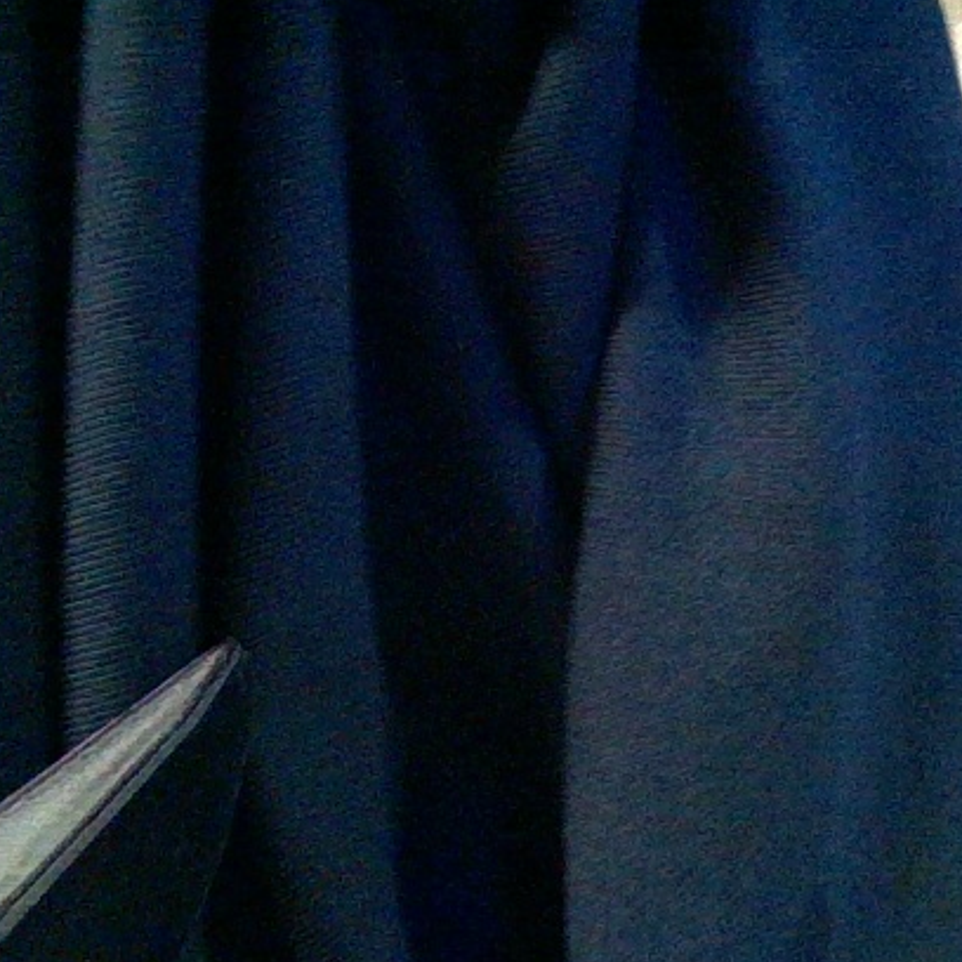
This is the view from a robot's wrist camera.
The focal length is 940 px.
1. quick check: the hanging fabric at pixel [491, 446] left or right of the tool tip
left
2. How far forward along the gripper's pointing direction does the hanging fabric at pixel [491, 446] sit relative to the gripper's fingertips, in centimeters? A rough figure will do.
4
